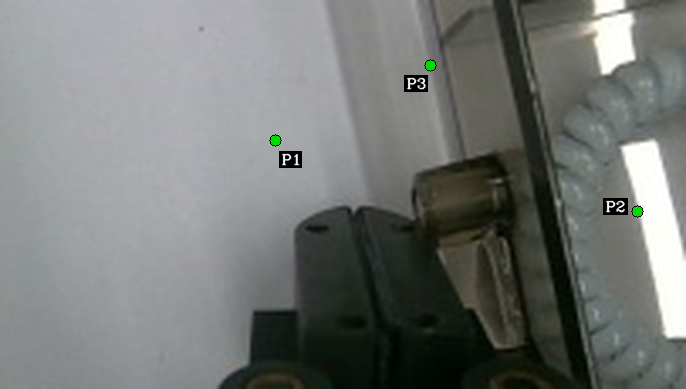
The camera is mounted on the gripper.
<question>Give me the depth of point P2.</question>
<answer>Around 0.12 metres.</answer>
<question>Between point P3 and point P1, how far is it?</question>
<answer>The distance is about 0.03 metres.</answer>
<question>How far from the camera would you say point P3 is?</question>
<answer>Its depth is about 0.11 metres.</answer>
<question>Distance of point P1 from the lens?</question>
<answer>Approximately 0.11 metres.</answer>
